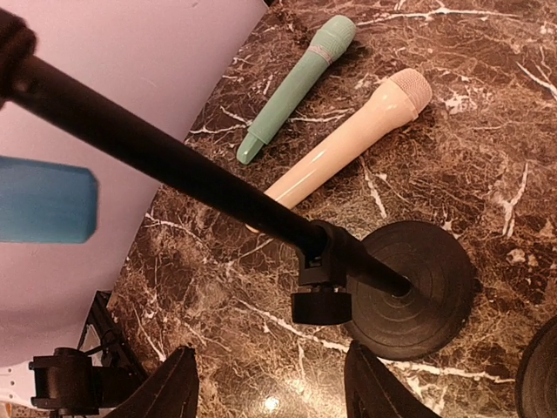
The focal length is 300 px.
Operator: Could you work out how far sideways the hand needs to shift to line up with the microphone at pixel (333, 38)? Use cm. Roughly is fine.
Robot: 8 to the right
Operator: Still short of the microphone at pixel (333, 38) after the jaws advance 70 cm straight ahead? Reply YES or NO.
Robot: NO
Operator: The microphone at pixel (333, 38): does the gripper go up or down in its camera picture to point straight at it?
Robot: up
